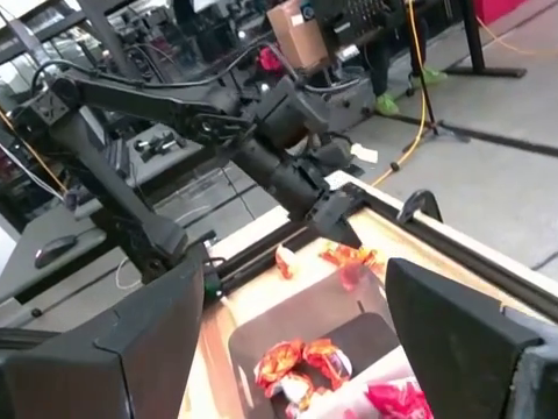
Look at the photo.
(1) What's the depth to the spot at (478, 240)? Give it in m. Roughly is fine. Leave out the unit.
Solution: 1.7
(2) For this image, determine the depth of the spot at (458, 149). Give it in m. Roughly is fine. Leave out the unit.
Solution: 2.3
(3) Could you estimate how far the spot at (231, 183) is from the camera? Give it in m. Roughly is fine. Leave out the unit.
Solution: 3.3
